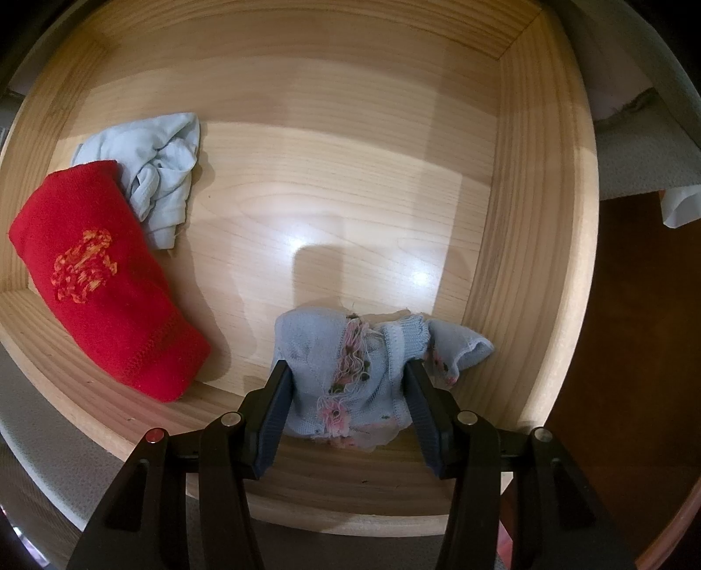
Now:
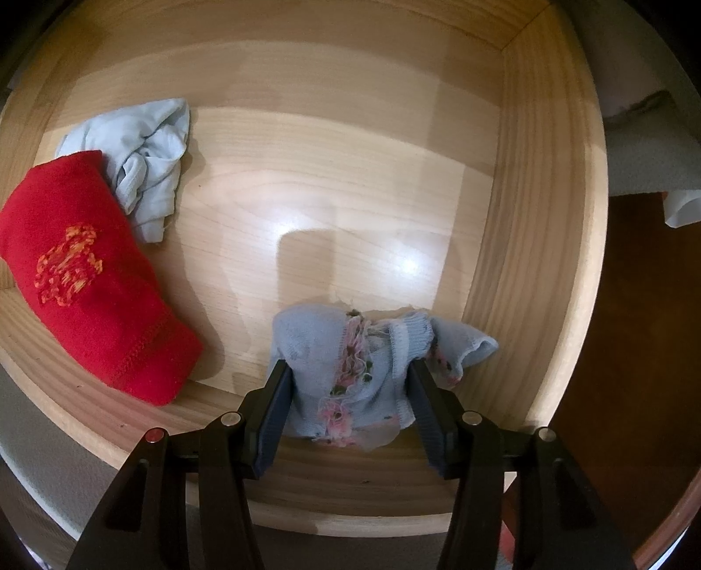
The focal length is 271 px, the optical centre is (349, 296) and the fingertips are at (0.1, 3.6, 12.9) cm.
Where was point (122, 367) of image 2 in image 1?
[131, 364]
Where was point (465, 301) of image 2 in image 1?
[464, 306]
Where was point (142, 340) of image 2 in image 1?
[151, 339]
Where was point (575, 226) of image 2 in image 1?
[565, 229]
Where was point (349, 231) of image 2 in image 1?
[352, 240]
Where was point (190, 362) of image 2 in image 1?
[197, 362]
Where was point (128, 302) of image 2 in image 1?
[139, 303]
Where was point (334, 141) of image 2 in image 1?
[337, 154]
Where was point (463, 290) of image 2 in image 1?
[463, 296]
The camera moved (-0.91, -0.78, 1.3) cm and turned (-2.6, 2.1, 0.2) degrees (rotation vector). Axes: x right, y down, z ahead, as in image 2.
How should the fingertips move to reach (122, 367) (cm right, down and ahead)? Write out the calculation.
Match in image 1: (131, 364)
Lens distortion: too large to triangulate
Estimated depth ~ 17.6 cm
Right of the camera ~ -20.8 cm
Down from the camera ~ 6.5 cm
Offset = (right, down, depth) - fingertips = (-20.8, 6.5, 17.6) - (0.1, 3.6, 12.9) = (-20.9, 2.9, 4.7) cm
Between the fingers? no
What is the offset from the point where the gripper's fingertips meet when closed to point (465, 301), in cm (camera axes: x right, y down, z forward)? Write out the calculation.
Match in image 1: (464, 306)
Lens distortion: too large to triangulate
Estimated depth ~ 32.2 cm
Right of the camera ~ 14.7 cm
Down from the camera ~ 0.6 cm
Offset = (right, down, depth) - fingertips = (14.7, 0.6, 32.2) - (0.1, 3.6, 12.9) = (14.6, -3.0, 19.3) cm
Between the fingers? no
